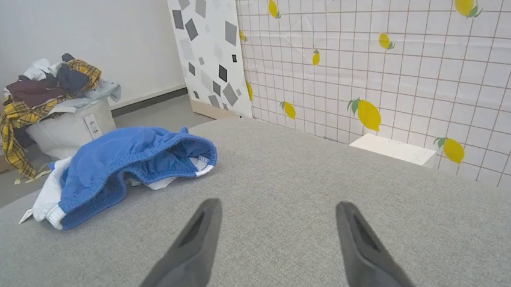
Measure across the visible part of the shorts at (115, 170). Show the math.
Actual size ≈ 21.9 cm
Opposite edges: (34, 203), (199, 136)
Size in pixels = √((199 - 34)² + (203 - 136)²) = 178 px
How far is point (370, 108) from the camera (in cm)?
90.7
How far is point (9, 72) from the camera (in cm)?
143.1
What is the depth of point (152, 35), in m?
1.808
